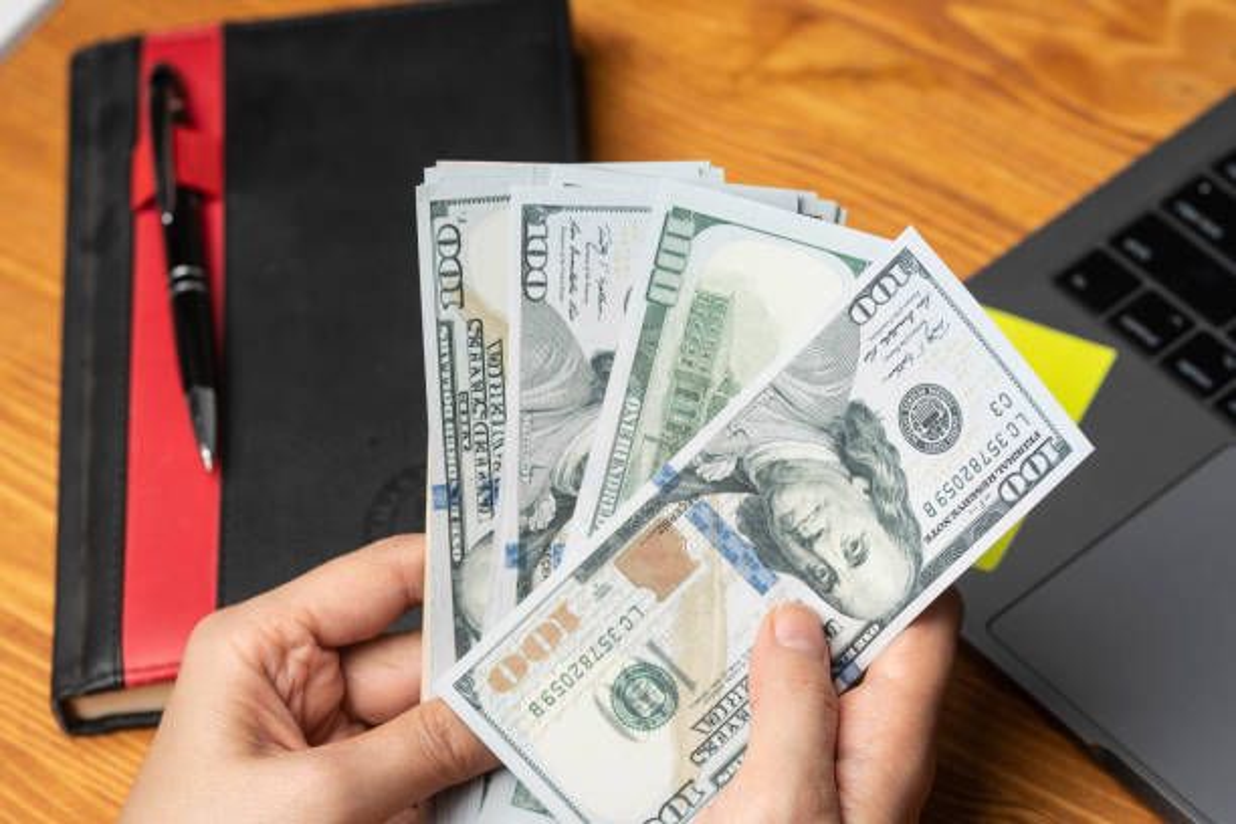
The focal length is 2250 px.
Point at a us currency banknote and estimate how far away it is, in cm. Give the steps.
Pixel: (473, 376)
Opposite edges: (437, 671), (493, 166)
Apparent size = √((493 - 437)² + (671 - 166)²) = 508 px
Actual size ≈ 12.9 cm
Distance from the camera = focal length · actual size / apparent size = 2250 · 12.9 / 508 = 57.1 cm
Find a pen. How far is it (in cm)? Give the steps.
Pixel: (182, 263)
Opposite edges: (158, 65), (211, 469)
Apparent size = √((211 - 158)² + (469 - 65)²) = 407 px
Actual size ≈ 12.2 cm
Distance from the camera = focal length · actual size / apparent size = 2250 · 12.2 / 407 = 67.4 cm
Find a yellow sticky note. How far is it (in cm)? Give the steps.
Pixel: (1059, 376)
Opposite edges: (994, 568), (1065, 332)
Apparent size = √((1065 - 994)² + (568 - 332)²) = 246 px
Actual size ≈ 7.0 cm
Distance from the camera = focal length · actual size / apparent size = 2250 · 7.0 / 246 = 64.0 cm
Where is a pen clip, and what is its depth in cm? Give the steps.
Pixel: (164, 134)
Opposite edges: (164, 63), (164, 223)
Apparent size = 223 - 63 = 160 px
Actual size ≈ 5.0 cm
Distance from the camera = focal length · actual size / apparent size = 2250 · 5.0 / 160 = 70.3 cm
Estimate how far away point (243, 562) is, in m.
0.628
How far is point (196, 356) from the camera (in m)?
0.655
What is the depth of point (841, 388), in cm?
55.1
